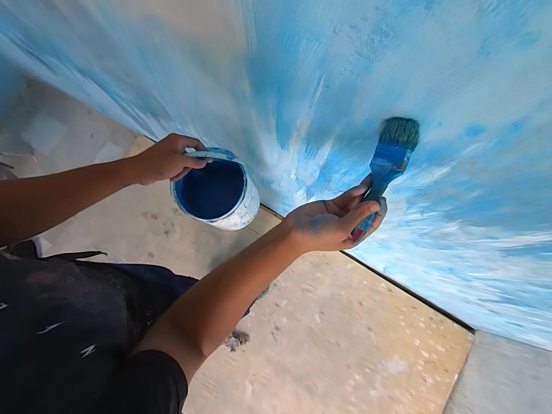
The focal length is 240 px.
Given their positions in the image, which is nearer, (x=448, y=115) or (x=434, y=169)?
(x=448, y=115)

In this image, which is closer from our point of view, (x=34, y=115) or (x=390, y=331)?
(x=390, y=331)

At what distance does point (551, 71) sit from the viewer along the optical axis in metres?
0.209

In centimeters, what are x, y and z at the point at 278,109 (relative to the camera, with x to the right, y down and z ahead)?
(0.4, -19.0, 47.4)

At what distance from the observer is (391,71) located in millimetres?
286

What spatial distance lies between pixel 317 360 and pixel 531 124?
50.22 inches

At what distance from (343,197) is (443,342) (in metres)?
1.273

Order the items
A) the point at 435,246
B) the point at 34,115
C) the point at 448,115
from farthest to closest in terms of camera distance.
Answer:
1. the point at 34,115
2. the point at 435,246
3. the point at 448,115

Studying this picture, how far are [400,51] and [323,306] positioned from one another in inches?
47.32

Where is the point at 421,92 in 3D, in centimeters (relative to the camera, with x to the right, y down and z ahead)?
(17.1, -13.5, 28.6)

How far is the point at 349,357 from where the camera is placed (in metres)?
1.204

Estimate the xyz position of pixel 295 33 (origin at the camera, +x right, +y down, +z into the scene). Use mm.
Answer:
(25, -220, 308)

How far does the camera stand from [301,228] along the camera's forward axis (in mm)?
340

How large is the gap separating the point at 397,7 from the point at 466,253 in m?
0.597

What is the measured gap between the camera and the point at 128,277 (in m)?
0.532

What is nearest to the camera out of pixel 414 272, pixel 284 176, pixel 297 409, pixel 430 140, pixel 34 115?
pixel 430 140

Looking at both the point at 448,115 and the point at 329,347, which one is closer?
the point at 448,115

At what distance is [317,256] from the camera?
4.139 feet

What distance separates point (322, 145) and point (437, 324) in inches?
48.33

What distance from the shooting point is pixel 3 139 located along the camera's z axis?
4.898ft

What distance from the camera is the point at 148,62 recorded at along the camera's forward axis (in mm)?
601

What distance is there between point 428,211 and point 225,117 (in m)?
0.530

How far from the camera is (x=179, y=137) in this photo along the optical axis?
0.440 m
